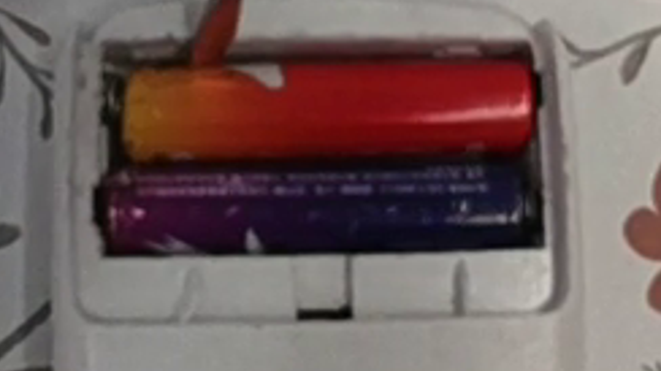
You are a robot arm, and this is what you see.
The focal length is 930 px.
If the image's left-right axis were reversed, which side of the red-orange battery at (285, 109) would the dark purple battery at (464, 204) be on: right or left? left
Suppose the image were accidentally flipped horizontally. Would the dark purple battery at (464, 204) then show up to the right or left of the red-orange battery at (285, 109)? left
